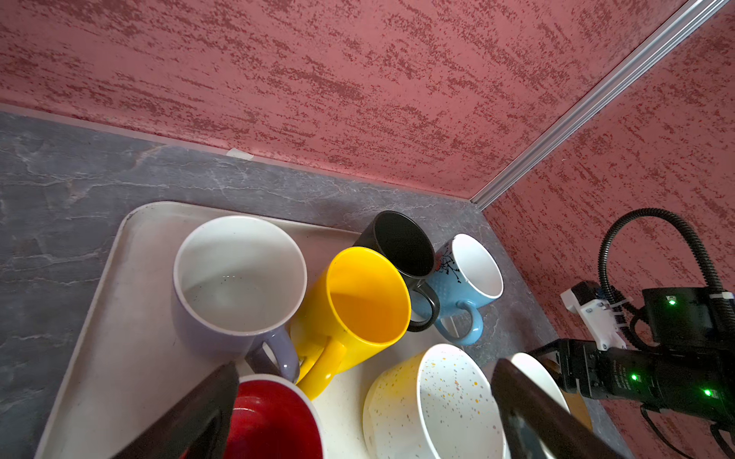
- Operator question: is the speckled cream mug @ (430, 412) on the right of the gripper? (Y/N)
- Y
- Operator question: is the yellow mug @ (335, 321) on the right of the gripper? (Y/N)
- N
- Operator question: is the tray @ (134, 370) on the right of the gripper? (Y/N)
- N
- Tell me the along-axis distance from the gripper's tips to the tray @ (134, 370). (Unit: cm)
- roughly 6.4 centimeters
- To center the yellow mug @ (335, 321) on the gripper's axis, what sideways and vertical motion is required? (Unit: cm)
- left: 1.9 centimeters, then down: 4.9 centimeters
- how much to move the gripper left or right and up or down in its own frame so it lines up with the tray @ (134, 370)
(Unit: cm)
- left: 16.5 centimeters, then down: 8.2 centimeters
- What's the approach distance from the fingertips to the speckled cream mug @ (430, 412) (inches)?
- roughly 3.9 inches
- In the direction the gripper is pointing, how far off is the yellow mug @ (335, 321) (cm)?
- roughly 7.4 centimeters
